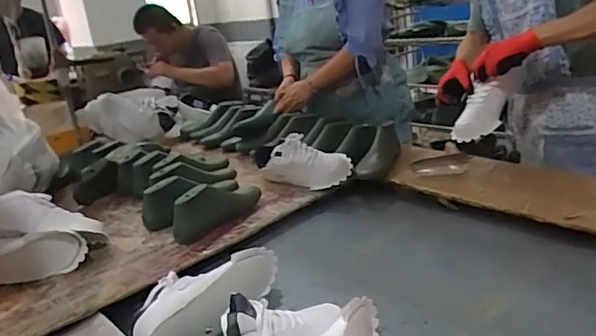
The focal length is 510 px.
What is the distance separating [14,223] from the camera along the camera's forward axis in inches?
40.48

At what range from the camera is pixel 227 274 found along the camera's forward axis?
2.906 feet

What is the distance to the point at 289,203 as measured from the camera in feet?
4.177

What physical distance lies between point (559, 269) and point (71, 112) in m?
1.543

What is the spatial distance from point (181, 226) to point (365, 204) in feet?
1.435

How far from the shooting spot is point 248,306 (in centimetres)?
74.7

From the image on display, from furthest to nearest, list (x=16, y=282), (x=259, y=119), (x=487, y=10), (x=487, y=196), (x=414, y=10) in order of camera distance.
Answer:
1. (x=414, y=10)
2. (x=259, y=119)
3. (x=487, y=10)
4. (x=487, y=196)
5. (x=16, y=282)

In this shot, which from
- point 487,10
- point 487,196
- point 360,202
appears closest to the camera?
point 487,196

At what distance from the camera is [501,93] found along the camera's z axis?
1250 mm

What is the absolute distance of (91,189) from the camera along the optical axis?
4.843ft

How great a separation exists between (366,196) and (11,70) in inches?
80.84

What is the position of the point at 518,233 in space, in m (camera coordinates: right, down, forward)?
(0.448, 0.133, 1.041)

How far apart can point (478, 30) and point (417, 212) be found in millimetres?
626

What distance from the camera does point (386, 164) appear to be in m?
1.339

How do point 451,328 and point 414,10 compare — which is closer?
point 451,328

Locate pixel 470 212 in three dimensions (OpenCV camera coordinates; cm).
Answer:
(38.4, 9.9, 113.6)

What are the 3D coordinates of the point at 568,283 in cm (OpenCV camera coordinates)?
(46.3, 19.6, 87.3)

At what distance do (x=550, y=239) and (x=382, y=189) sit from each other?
409 millimetres

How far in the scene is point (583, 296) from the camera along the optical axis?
83.9 cm

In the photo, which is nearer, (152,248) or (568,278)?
(568,278)

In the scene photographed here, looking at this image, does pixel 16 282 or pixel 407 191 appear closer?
pixel 16 282

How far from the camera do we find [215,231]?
114.3 centimetres

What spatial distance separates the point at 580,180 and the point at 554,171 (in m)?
0.087
